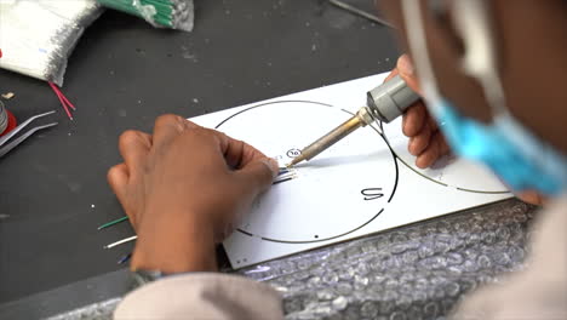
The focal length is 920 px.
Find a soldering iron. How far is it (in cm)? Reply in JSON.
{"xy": [366, 115], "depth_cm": 55.6}
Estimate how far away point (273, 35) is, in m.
0.677
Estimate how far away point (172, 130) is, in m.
0.557
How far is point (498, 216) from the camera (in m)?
0.556
